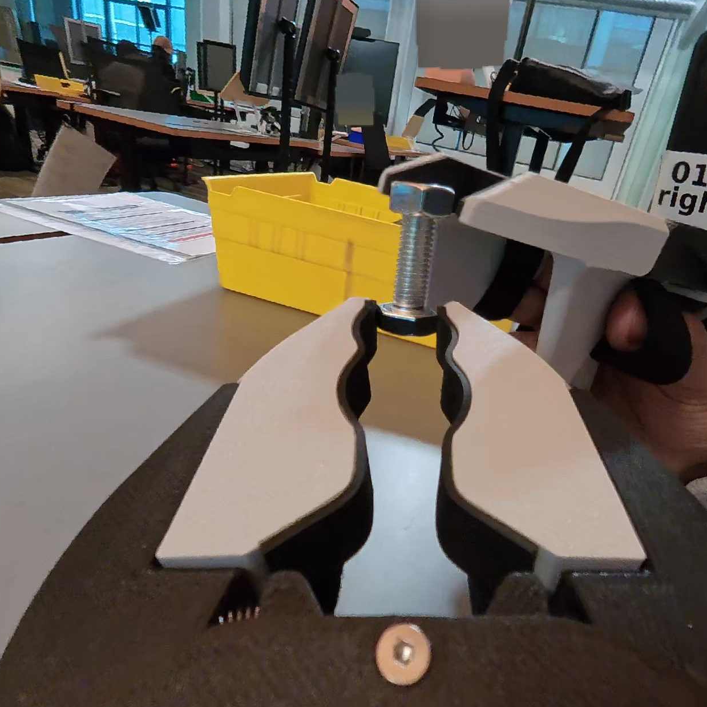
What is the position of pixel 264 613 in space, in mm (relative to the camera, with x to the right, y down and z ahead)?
(-10, 32, 60)

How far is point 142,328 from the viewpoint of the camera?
1.249 feet

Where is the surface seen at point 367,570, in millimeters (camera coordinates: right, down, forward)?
(8, 94, 202)

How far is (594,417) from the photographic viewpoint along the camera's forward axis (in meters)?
0.081

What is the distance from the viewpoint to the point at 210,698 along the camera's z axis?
1.97 inches

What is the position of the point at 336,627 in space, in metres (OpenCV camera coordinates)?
(-0.001, 0.031, 0.054)

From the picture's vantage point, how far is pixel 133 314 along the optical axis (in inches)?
15.76

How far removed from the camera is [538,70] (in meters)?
1.429

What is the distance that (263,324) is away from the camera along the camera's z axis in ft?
1.360

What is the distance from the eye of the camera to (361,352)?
10.6cm

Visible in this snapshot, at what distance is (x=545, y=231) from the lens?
10.3 centimetres

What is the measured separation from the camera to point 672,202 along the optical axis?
189mm
